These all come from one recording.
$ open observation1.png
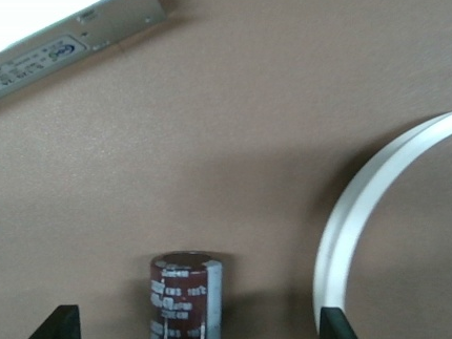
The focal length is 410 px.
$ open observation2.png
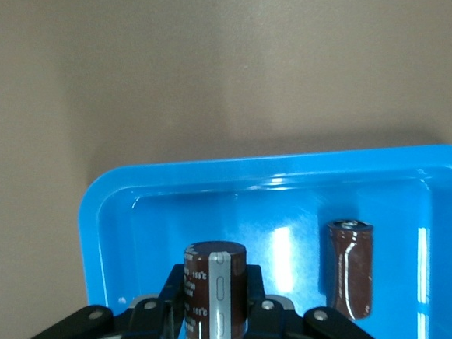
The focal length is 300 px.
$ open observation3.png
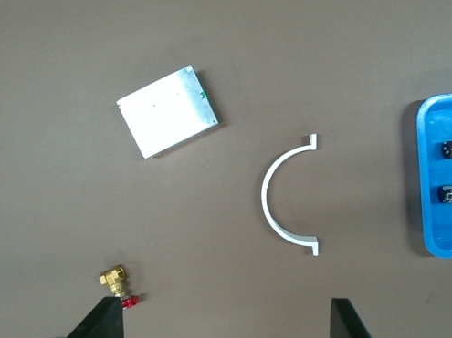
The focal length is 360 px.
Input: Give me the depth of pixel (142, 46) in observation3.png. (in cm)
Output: The camera is 59.1 centimetres from pixel (142, 46) in observation3.png.
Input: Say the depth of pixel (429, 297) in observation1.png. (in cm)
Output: It's about 17.9 centimetres away.
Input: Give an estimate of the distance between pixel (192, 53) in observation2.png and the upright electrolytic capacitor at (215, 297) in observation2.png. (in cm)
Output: Straight line: 15.8 centimetres.
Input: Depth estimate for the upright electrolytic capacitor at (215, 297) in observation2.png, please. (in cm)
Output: 12.4 centimetres or so.
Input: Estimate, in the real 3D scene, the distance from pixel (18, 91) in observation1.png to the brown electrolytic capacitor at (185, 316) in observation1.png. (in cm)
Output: Close to 12.3 centimetres.
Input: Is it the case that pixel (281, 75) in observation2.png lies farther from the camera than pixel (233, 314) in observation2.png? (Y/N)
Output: Y
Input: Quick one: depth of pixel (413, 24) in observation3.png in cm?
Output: About 55.2 centimetres.
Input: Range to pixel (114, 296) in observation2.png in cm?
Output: 20.1 centimetres or so.
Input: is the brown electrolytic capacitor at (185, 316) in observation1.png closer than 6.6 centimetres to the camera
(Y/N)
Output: N
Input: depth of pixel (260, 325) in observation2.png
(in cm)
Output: About 10.1 centimetres.
